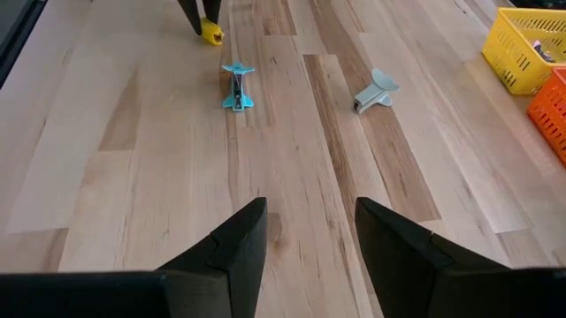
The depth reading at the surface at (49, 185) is 9 in.
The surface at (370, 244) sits 4 in from the camera.
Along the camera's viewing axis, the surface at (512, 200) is 11 in out.
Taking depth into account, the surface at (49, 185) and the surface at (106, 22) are 9 in apart.
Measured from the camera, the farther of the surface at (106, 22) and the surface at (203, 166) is the surface at (106, 22).
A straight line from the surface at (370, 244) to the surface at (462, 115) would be 12 in long.
